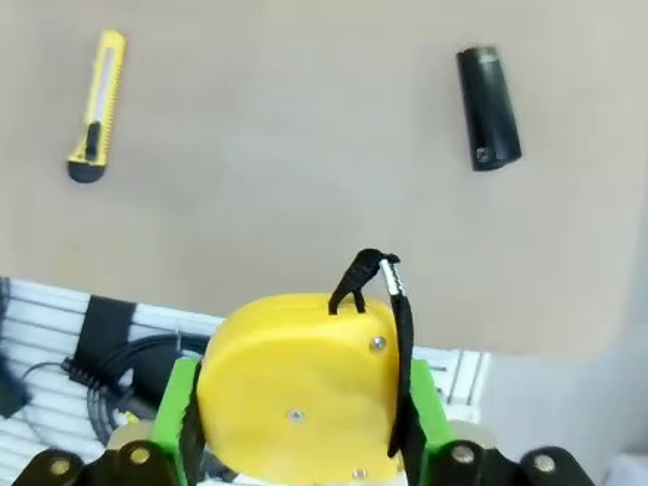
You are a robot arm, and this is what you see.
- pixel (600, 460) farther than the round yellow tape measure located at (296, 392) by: 156 cm
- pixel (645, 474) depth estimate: 151 cm
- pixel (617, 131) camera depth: 53 cm
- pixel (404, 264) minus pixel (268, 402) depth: 39 cm
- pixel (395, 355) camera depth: 13 cm
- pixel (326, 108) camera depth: 49 cm
